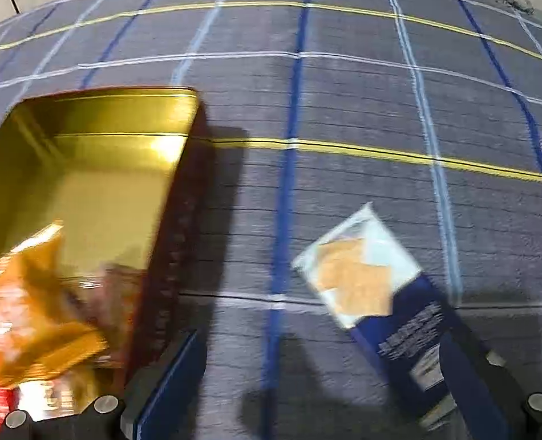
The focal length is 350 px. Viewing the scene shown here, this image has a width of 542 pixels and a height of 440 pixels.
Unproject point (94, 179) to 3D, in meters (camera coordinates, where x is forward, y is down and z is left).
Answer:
(0.234, -0.031, 0.130)

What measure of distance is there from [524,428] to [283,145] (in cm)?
21.3

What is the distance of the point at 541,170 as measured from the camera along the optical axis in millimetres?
221

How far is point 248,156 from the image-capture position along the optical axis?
23.3cm

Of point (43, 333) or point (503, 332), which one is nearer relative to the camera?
point (43, 333)

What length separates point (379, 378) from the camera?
6.34 inches

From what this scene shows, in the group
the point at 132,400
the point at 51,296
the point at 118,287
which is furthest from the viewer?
the point at 118,287

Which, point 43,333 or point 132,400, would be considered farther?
point 43,333

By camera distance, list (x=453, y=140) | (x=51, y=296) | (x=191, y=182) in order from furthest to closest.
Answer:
1. (x=453, y=140)
2. (x=191, y=182)
3. (x=51, y=296)

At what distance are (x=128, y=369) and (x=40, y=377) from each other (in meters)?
0.049

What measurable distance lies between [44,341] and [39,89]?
30.7cm

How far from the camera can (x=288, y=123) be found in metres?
0.246

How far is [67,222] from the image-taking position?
0.717ft

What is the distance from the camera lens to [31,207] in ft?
0.746

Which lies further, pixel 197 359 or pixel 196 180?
pixel 196 180

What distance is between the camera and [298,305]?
0.183 metres

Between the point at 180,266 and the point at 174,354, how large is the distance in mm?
93

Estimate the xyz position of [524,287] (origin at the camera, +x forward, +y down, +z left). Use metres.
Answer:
(0.177, 0.042, -0.159)

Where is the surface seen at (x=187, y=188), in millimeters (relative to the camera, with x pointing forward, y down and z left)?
(188, -17, 45)

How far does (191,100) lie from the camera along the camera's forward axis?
0.201m

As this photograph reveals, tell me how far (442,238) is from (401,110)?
112 millimetres

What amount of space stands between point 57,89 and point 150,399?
0.344 meters

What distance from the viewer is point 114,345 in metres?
0.144
